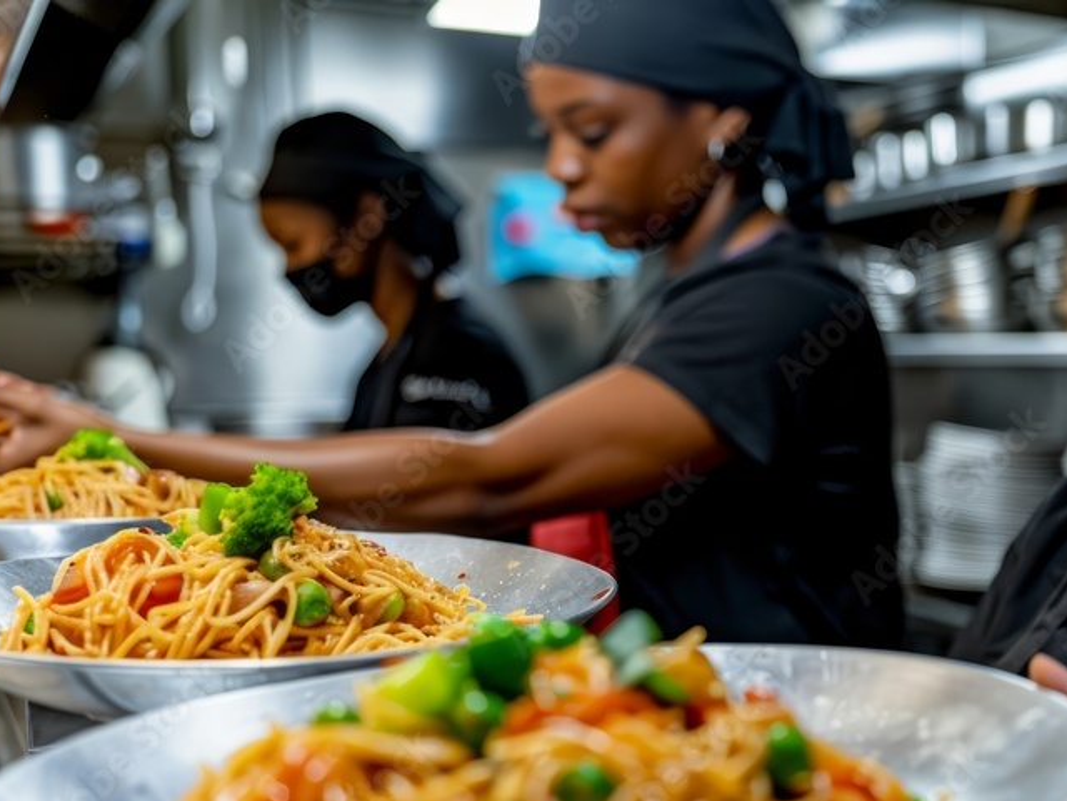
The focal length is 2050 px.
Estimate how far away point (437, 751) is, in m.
1.201
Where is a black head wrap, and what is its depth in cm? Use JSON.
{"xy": [360, 169], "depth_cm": 281.8}
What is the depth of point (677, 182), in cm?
219.4
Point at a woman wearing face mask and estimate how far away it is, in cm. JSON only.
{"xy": [385, 267], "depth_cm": 285.7}
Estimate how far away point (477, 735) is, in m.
1.206
